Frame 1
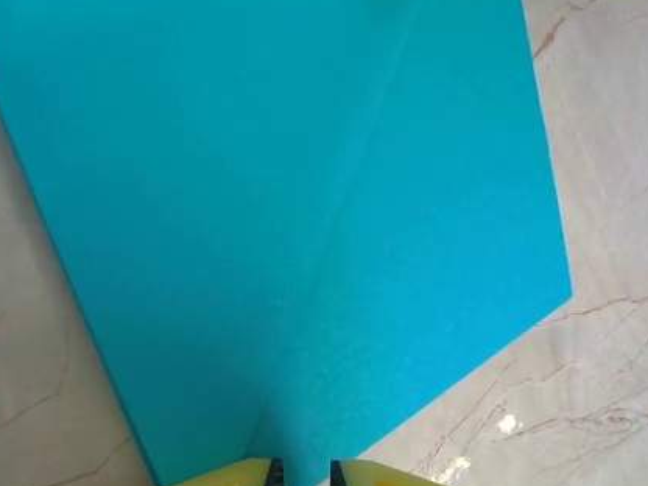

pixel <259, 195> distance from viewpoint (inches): 3.4
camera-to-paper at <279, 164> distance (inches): 3.5
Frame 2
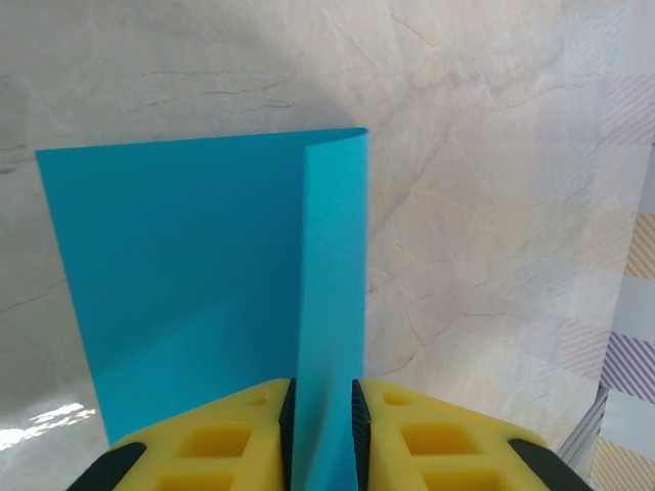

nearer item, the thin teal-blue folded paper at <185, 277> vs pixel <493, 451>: pixel <493, 451>
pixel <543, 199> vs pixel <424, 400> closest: pixel <424, 400>
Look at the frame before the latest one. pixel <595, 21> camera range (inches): 5.2
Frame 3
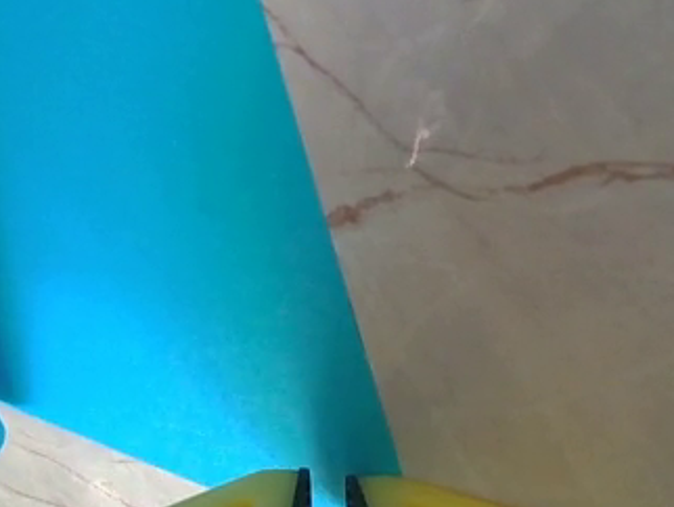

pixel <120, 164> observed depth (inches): 3.3
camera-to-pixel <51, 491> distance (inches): 6.2
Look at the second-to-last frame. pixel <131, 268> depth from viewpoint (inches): 3.9
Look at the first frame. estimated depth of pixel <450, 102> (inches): 4.2
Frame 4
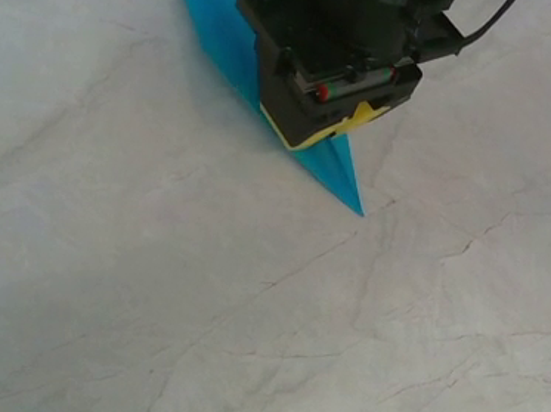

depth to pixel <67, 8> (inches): 15.1
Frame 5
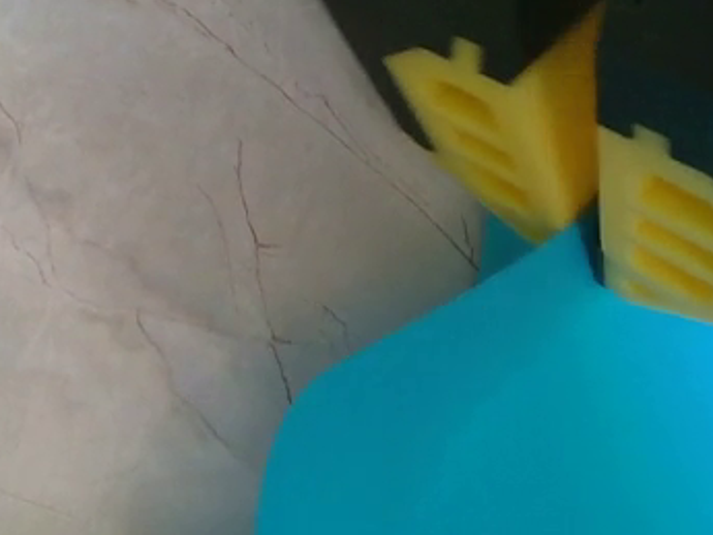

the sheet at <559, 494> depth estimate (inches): 5.3
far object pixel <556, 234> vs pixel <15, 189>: pixel <556, 234>
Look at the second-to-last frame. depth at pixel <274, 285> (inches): 12.4
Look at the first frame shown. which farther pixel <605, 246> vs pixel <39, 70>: pixel <605, 246>
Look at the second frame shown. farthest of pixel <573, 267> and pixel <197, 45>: pixel <573, 267>
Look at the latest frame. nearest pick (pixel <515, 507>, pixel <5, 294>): pixel <5, 294>
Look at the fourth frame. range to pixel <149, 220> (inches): 12.6
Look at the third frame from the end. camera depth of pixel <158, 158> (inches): 3.1
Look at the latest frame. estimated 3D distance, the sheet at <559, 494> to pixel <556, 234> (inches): 1.7
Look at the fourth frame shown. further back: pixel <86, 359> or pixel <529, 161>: pixel <529, 161>
